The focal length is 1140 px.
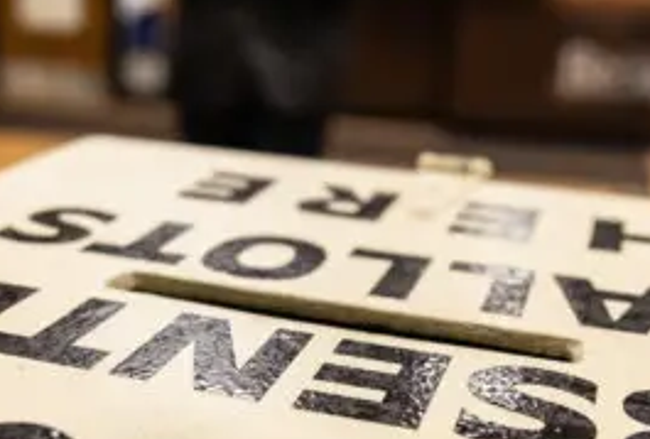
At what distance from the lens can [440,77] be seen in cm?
535

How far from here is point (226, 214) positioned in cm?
109

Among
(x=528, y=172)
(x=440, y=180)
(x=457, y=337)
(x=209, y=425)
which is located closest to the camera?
(x=209, y=425)

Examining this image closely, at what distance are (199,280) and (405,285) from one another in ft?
0.53

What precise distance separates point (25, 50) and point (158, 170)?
236 inches

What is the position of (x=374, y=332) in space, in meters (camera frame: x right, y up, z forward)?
(0.04, -0.08, 0.82)

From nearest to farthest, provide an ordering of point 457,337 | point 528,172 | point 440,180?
point 457,337
point 440,180
point 528,172

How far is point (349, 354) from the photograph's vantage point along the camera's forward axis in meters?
0.75

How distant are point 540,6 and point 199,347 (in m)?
4.59

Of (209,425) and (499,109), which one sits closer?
(209,425)

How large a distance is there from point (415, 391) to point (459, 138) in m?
4.68

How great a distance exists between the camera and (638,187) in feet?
14.4

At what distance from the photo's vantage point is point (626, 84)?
5091mm

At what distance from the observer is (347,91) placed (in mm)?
5478

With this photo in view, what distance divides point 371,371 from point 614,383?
155 millimetres

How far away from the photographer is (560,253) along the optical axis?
101cm

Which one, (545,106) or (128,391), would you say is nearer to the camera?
(128,391)

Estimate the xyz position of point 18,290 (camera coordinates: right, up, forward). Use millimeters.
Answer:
(-226, -53, 841)

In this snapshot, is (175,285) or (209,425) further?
(175,285)

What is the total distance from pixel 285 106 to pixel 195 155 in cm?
74

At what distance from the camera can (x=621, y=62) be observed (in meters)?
5.08

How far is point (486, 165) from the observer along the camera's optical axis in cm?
121

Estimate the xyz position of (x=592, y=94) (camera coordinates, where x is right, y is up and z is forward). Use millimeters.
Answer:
(1192, 556, 5132)
